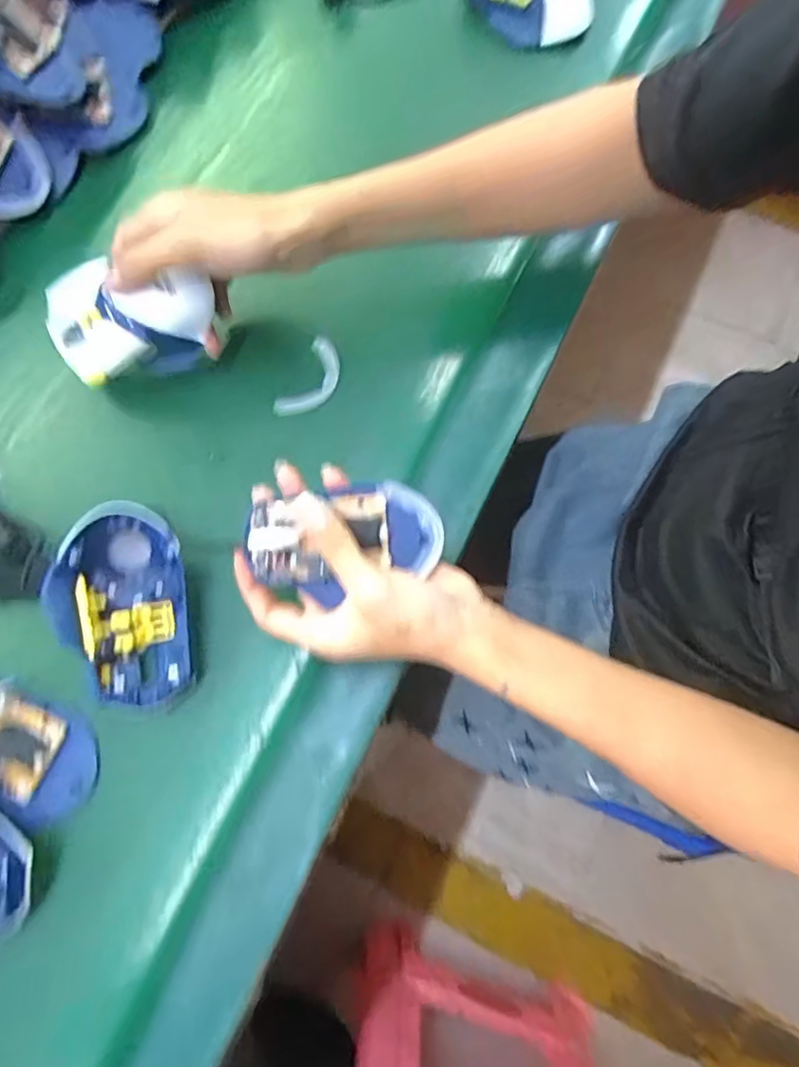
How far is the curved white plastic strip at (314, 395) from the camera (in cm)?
44.3
